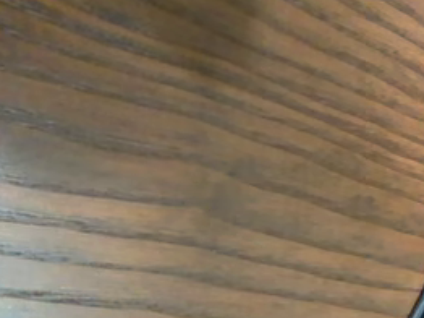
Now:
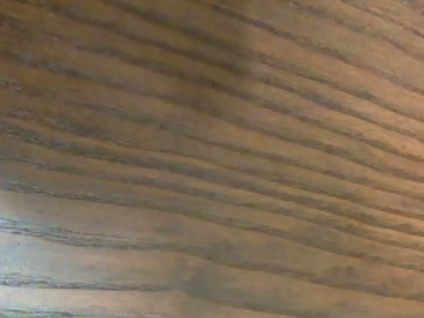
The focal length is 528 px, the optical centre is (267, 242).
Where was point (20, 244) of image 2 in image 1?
[36, 140]
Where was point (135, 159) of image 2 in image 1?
[163, 55]
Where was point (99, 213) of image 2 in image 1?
[122, 113]
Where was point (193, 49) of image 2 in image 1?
out of view
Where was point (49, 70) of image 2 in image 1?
out of view
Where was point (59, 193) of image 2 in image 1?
[80, 86]
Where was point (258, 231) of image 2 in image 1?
[283, 149]
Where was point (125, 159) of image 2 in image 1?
[153, 54]
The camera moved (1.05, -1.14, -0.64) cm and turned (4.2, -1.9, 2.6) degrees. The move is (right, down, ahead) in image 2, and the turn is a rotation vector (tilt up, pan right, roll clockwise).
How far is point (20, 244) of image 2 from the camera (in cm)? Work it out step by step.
In image 1: (36, 140)
Lens distortion: small
With the camera's turn undone = (36, 140) rotated by (-4.2, 1.9, -2.6) degrees = (55, 191)
Parallax in y = 191 − 244 = -53 px
Pixels from centre = 191 − 242 = -51 px
Depth = (focal length × move down − pixels from centre × move ahead) / parallax = (528 × (-1.14) − (-51) × (-0.64)) / (-53) = (-601.92 − 32.64) / (-53) = -634.56 / (-53) = 12.0 cm
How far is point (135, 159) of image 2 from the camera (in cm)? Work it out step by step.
In image 1: (163, 55)
Lens distortion: small
With the camera's turn undone = (163, 55) rotated by (-4.2, 1.9, -2.6) degrees = (176, 103)
Parallax in y = 103 − 159 = -56 px
Pixels from centre = 103 − 242 = -139 px
Depth = (focal length × move down − pixels from centre × move ahead) / parallax = (528 × (-1.14) − (-139) × (-0.64)) / (-56) = (-601.92 − 88.96) / (-56) = -690.88 / (-56) = 12.3 cm
